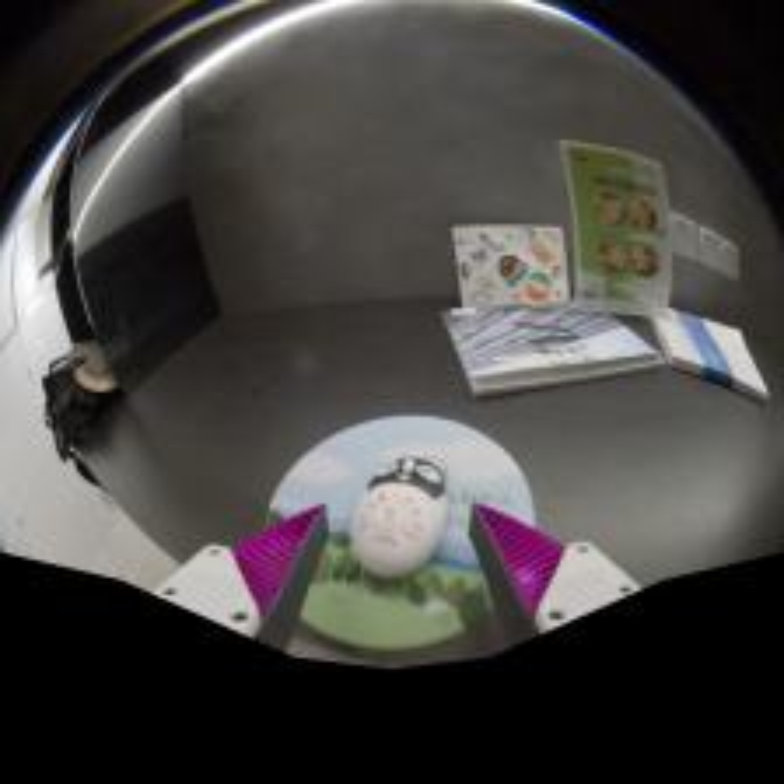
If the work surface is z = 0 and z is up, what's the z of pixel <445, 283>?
0.031 m
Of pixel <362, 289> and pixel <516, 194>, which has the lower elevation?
pixel <362, 289>
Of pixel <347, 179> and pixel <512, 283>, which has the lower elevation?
pixel <512, 283>
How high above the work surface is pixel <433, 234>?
0.136 m
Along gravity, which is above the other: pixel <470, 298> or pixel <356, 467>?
pixel <470, 298>
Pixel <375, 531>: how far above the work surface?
0.037 m
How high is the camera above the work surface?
0.212 m
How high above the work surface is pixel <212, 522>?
0.000 m
